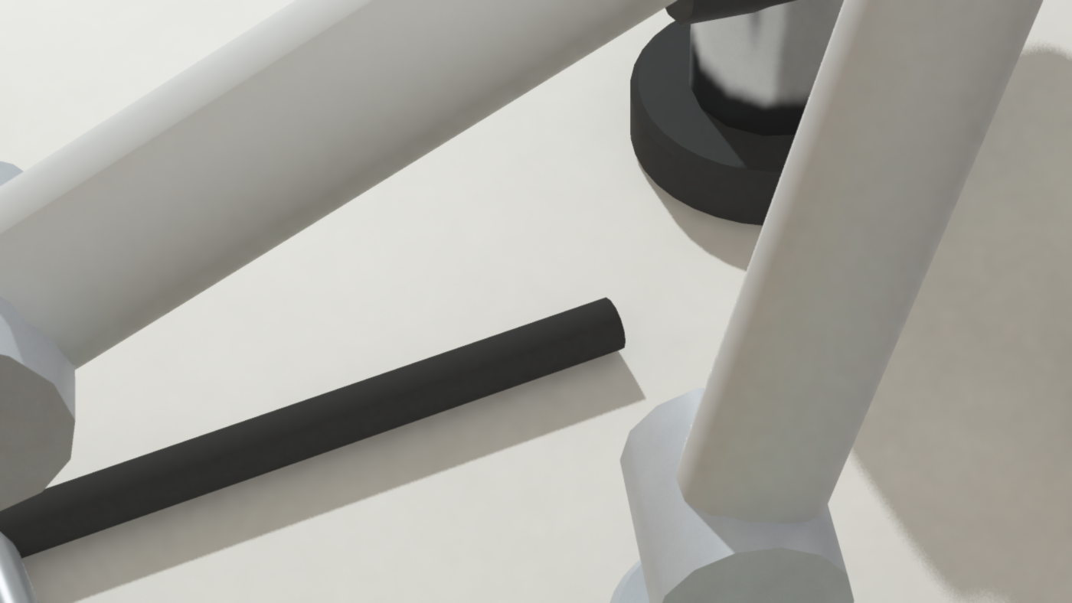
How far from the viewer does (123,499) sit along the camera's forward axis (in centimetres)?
105.0

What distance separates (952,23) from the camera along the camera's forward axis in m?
0.740

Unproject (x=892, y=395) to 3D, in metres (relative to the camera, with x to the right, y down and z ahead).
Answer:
(0.158, 0.042, 1.107)

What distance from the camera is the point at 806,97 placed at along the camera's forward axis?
45.79 inches

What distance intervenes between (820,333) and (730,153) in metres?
0.351

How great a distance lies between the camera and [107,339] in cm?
72.1

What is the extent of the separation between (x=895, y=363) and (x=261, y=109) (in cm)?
49.7

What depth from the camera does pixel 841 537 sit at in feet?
3.449

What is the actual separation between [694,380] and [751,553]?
0.237 metres

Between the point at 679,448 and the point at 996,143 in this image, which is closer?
the point at 679,448

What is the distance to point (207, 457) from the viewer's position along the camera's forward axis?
1.060 m

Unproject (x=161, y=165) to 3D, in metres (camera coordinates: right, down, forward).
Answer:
(-0.105, -0.038, 0.697)

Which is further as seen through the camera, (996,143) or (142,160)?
(996,143)

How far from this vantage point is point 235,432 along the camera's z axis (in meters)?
1.068

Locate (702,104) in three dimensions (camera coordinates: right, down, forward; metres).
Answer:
(0.080, -0.094, 1.191)

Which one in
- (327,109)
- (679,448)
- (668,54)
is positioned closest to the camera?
(327,109)

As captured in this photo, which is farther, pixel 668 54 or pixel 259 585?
pixel 668 54

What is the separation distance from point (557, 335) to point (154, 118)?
0.424 meters

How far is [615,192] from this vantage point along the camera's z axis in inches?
47.43

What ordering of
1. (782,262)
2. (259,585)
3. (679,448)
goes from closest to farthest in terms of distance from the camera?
(782,262) → (679,448) → (259,585)

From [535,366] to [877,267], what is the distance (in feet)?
1.042

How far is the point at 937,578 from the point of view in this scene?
1035 mm

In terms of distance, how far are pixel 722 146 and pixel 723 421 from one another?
0.320 m
